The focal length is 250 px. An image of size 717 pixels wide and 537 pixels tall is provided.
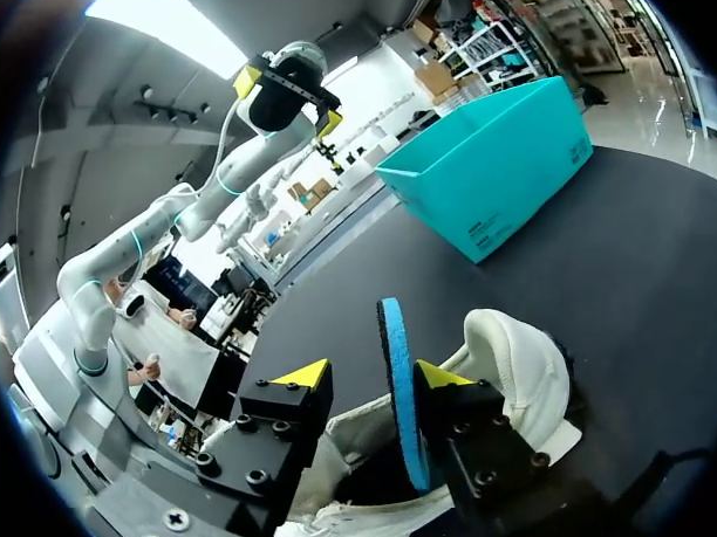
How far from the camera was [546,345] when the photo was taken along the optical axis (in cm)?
8.6

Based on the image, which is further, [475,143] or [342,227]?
[342,227]

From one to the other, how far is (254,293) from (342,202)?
1.307 m

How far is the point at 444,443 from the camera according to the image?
0.061 meters

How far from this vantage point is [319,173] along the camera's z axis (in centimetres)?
426.2

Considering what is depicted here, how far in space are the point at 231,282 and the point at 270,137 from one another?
6.752 ft

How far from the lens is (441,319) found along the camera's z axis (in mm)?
275

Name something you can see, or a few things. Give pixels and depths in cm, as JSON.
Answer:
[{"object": "insole", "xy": [403, 394], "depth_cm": 7.5}]

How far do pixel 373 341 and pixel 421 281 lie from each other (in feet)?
0.373

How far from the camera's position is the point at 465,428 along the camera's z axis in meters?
0.062

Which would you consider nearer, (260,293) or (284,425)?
(284,425)

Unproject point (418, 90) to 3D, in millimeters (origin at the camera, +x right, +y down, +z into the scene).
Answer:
(1060, -3319, 3603)

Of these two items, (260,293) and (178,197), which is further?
(260,293)

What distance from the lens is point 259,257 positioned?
2.104 m

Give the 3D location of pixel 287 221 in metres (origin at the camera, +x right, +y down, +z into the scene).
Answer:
(-1.379, -0.906, 4.589)

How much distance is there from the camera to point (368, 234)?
0.707 meters

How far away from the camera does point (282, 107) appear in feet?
0.893

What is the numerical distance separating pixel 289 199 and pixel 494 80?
4.073 meters
